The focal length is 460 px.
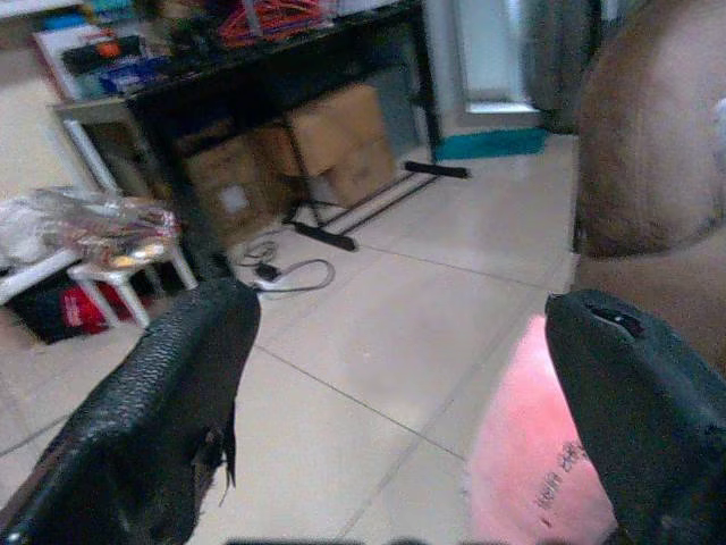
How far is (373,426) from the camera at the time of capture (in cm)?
99.0

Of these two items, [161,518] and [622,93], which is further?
[622,93]

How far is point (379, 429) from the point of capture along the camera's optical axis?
0.979 m

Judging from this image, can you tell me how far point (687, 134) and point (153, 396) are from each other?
29.71 inches

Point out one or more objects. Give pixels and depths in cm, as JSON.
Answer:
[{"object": "white stool", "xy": [125, 278], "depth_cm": 137.5}]

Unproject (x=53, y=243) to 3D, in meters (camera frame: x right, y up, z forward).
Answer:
(-1.044, 0.100, 1.506)

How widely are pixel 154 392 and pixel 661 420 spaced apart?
0.070 m

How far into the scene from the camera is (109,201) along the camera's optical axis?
4.294ft

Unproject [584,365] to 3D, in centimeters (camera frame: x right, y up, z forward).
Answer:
(3.9, -1.7, 8.5)

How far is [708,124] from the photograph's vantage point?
0.642 m

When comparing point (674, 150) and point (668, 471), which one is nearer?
point (668, 471)

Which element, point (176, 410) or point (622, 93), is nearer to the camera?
point (176, 410)

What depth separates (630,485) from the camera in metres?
0.073

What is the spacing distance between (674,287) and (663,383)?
2.031 ft

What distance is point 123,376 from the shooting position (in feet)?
0.207

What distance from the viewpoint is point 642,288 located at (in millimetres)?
602

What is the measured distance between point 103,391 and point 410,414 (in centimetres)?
98.2

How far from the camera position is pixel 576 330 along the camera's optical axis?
86 millimetres
